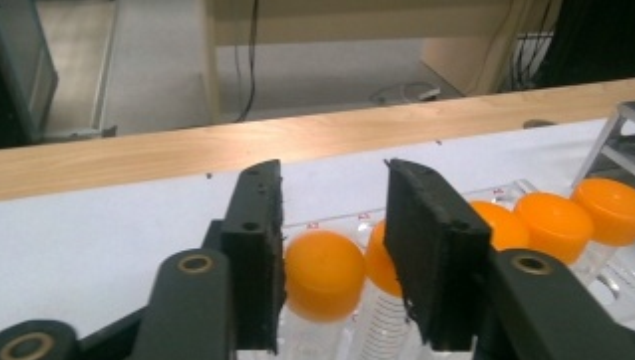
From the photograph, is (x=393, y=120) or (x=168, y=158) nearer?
(x=168, y=158)

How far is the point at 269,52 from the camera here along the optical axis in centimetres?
226.2

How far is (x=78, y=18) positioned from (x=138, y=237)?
2.804m

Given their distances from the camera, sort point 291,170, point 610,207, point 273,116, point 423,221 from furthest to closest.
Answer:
point 273,116, point 291,170, point 610,207, point 423,221

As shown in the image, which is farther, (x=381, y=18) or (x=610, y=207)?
(x=381, y=18)

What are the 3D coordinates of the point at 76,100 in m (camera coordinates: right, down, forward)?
(-1.005, -0.333, 1.743)

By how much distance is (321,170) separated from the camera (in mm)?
338

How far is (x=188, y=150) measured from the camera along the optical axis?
37.9cm

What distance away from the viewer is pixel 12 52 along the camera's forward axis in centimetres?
125.4

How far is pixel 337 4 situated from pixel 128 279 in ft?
4.560

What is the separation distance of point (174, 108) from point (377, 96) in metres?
0.877

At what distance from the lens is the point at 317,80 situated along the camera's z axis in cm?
204.7

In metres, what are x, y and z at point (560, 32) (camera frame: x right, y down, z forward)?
(0.730, -0.444, 1.356)

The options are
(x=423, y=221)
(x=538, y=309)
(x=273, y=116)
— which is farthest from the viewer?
(x=273, y=116)

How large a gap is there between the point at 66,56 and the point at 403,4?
5.376 feet

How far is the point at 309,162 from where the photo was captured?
34.6 cm

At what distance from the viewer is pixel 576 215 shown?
0.415 ft

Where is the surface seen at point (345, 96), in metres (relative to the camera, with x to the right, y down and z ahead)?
(0.118, -0.368, 1.931)

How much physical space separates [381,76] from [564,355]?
7.041ft

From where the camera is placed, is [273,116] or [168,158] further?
[273,116]

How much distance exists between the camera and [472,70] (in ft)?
6.101

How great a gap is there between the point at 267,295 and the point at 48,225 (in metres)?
0.249

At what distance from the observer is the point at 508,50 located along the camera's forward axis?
1.698 m
